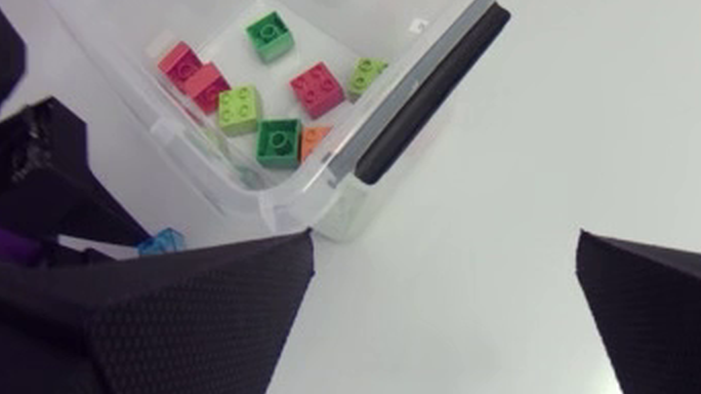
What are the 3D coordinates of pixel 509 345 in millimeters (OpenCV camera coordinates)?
(101, 103, 289)

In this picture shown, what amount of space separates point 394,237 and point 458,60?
16.8 centimetres

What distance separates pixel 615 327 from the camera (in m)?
0.083

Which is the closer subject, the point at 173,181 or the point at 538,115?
the point at 538,115

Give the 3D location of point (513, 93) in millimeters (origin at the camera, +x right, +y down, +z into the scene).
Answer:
(128, -81, 346)

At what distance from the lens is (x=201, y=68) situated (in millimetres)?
364

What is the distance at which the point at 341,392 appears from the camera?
0.300 meters

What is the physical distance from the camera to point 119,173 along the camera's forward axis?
0.387 m

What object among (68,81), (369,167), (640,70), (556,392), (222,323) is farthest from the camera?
(68,81)

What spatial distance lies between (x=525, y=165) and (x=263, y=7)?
11.11 inches

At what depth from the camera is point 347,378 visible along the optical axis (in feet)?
0.992

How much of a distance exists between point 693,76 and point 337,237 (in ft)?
1.098

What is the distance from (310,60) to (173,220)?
0.582ft

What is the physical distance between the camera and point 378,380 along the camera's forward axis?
29.9 cm

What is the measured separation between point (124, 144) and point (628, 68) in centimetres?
45.5

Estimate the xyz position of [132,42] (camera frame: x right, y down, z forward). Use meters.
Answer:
(-0.191, -0.120, 0.350)

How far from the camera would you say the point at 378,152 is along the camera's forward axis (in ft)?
0.571

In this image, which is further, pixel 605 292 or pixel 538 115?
pixel 538 115

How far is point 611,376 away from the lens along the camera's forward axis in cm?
26.7

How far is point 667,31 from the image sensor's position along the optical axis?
0.338m

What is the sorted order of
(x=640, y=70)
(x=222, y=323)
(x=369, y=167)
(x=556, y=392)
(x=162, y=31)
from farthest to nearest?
(x=162, y=31), (x=640, y=70), (x=556, y=392), (x=369, y=167), (x=222, y=323)

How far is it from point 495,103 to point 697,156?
17.7cm

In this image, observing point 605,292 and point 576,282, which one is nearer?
point 605,292
